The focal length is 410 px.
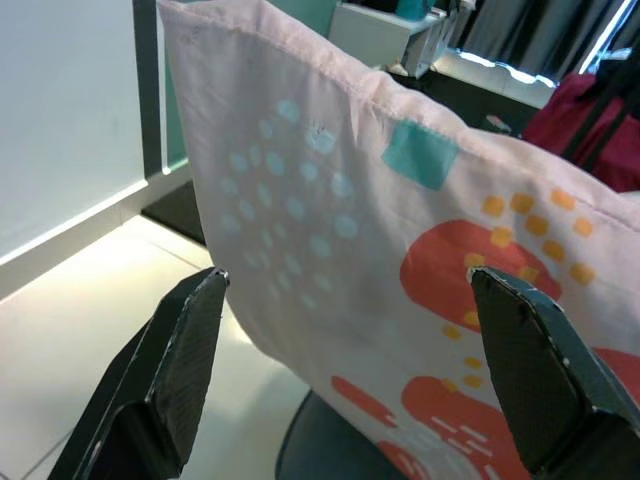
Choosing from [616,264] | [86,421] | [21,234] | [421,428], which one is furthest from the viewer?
[21,234]

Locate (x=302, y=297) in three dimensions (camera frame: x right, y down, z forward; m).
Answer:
(-0.016, 0.043, 0.313)

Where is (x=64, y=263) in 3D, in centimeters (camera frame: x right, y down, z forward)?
(-67.4, 5.7, 105.6)

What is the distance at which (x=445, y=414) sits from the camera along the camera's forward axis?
0.283m

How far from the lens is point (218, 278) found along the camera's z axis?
0.349 feet

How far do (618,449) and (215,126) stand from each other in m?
0.262

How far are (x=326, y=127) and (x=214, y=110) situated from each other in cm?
8.5

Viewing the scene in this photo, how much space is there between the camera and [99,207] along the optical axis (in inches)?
42.85

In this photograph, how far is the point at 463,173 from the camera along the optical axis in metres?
0.200

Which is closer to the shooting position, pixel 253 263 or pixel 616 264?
pixel 616 264

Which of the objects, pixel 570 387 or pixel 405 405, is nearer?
pixel 570 387

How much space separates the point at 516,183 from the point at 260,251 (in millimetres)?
193

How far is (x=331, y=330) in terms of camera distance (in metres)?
0.310

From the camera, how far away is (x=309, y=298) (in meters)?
0.307

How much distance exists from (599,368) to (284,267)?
25.0 centimetres

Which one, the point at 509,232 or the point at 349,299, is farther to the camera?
the point at 349,299

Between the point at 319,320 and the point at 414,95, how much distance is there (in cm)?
17.5

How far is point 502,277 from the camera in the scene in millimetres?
97

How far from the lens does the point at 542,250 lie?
0.620 feet

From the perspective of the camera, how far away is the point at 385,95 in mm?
220

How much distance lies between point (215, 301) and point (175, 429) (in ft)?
0.110

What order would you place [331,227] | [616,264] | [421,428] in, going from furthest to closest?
[421,428], [331,227], [616,264]

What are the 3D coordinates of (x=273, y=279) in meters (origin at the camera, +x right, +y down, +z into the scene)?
(-0.041, 0.031, 0.330)
